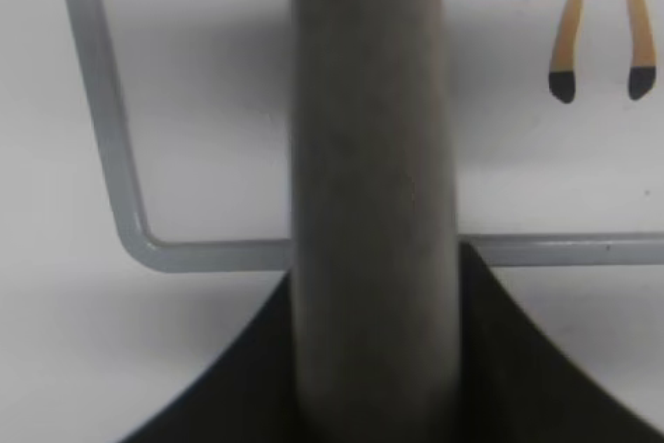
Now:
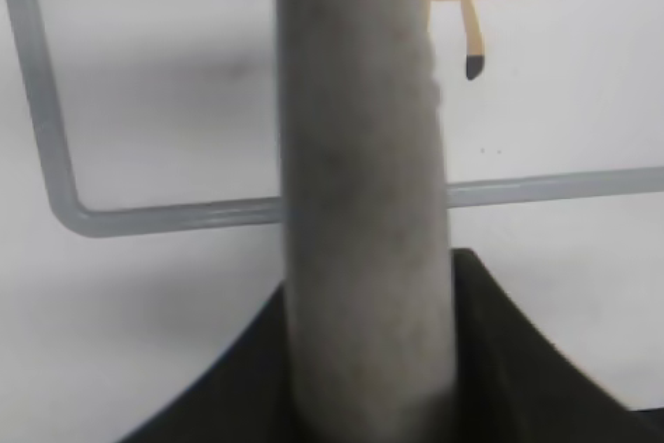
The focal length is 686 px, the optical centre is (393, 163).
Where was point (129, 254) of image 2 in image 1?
[204, 292]
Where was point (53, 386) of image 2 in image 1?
[123, 430]
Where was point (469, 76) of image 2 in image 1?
[634, 95]
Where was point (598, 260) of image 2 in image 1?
out of view
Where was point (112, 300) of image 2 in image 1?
[185, 342]
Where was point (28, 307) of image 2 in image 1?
[96, 343]
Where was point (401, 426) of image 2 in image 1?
moved
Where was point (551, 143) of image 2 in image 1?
out of view
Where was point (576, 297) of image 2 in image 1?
out of view
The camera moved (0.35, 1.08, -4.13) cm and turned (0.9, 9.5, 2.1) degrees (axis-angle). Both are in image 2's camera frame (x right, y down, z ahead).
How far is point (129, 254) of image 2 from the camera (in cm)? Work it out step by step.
Match in image 1: (204, 292)
Lens distortion: small
Corrected for the turn = (204, 292) rotated by (-0.9, -9.5, -2.1) degrees = (79, 321)
Parallax in y = 321 - 254 = 67 px
Pixels from centre = 321 - 163 = 158 px
Depth = (focal length · move down - pixels from centre · move ahead) / parallax = (686 · 1.08 - 158 · (-4.13)) / 67 = (740.88 - (-652.54)) / 67 = 1393.42 / 67 = 20.8 cm
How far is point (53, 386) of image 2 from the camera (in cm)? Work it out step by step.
Match in image 1: (123, 430)
Lens distortion: small
Corrected for the turn = (123, 430) rotated by (-0.9, -9.5, -2.1) degrees = (-10, 479)
Parallax in y = 479 - 386 = 93 px
Pixels from centre = 479 - 163 = 316 px
Depth = (focal length · move down - pixels from centre · move ahead) / parallax = (686 · 1.08 - 316 · (-4.13)) / 93 = (740.88 - (-1305.08)) / 93 = 2045.96 / 93 = 22.0 cm
